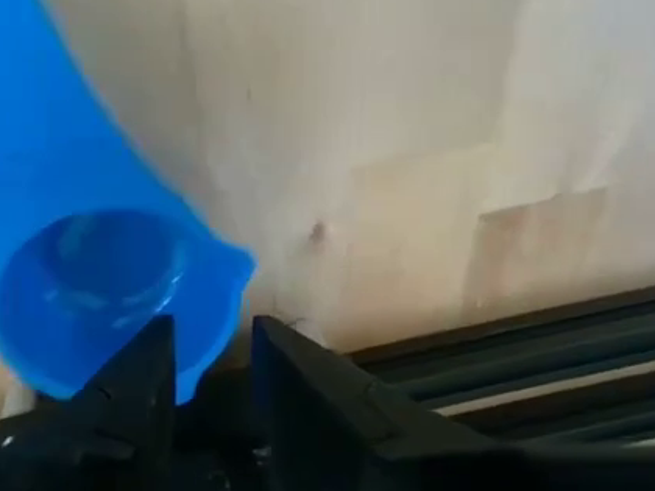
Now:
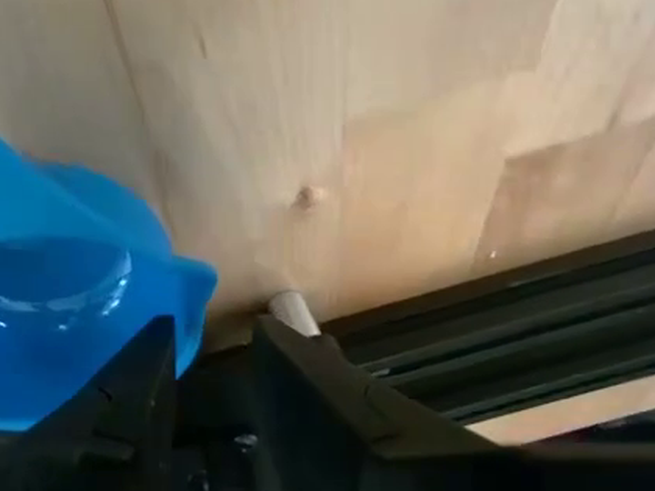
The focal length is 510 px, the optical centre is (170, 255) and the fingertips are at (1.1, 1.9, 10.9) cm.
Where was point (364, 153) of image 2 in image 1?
[367, 198]
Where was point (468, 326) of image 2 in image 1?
[459, 368]
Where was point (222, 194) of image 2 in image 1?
[254, 221]
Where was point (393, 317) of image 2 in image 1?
[394, 353]
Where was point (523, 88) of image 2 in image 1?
[491, 156]
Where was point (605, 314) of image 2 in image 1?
[572, 364]
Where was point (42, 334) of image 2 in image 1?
[102, 326]
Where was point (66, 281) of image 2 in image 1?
[129, 274]
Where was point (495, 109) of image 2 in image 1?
[470, 172]
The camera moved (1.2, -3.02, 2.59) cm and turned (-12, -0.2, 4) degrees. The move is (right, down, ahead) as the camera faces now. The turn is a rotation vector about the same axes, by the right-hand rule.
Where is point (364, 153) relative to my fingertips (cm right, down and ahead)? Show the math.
In image 1: (367, 198)
Lens distortion: small
Without the rotation = (367, 198) rotated by (12, 0.2, -4) degrees = (370, 71)
Shift in y = 71 - 153 = -82 px
Pixels from centre = 71 - 255 = -184 px
Depth = (focal length × move down - pixels from centre × move ahead) / shift = (510 × (-3.02) - (-184) × 2.59) / (-82) = (-1540.2 - (-476.56)) / (-82) = -1063.64 / (-82) = 13.0 cm
Right of the camera = (x - centre x) × depth / focal length = (364 - 170) × 13.0 / 510 = 4.9 cm
Down from the camera = (y - centre y) × depth / focal length = (153 - 255) × 13.0 / 510 = -2.6 cm
Offset = (right, down, depth) - fingertips = (4.9, -2.6, 13.0) - (1.1, 1.9, 10.9) = (3.8, -4.5, 2.1) cm
Between the fingers? no
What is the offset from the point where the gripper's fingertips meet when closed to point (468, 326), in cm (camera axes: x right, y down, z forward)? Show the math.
In image 1: (459, 368)
Lens distortion: small
Without the rotation = (459, 368) rotated by (12, 0.2, -4) degrees = (459, 240)
Shift in y = 240 - 326 = -86 px
Pixels from centre = 240 - 255 = -15 px
Depth = (focal length × move down - pixels from centre × move ahead) / shift = (510 × (-3.02) - (-15) × 2.59) / (-86) = (-1540.2 - (-38.85)) / (-86) = -1501.35 / (-86) = 17.5 cm
Right of the camera ≈ 10.4 cm
Down from the camera ≈ 2.5 cm
Offset = (right, down, depth) - fingertips = (10.4, 2.5, 17.5) - (1.1, 1.9, 10.9) = (9.3, 0.6, 6.6) cm
Between the fingers? no
